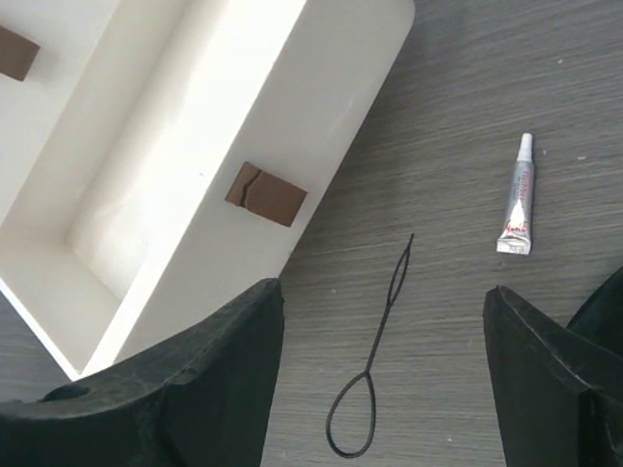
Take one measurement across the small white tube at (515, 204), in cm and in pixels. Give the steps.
Physical size ≈ 5.9 cm
Edge pixels: (513, 253), (518, 153)
Size in pixels = √((518 - 513)² + (253 - 153)²) = 100 px
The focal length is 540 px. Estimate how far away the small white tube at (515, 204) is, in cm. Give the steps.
Depth = focal length · physical size / size in pixels = 540 · 5.9 / 100 = 31.9 cm
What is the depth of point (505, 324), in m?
0.120
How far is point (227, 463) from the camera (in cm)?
9.9
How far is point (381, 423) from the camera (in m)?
0.331
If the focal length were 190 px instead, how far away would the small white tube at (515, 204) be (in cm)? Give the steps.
Depth = focal length · physical size / size in pixels = 190 · 5.9 / 100 = 11.2 cm
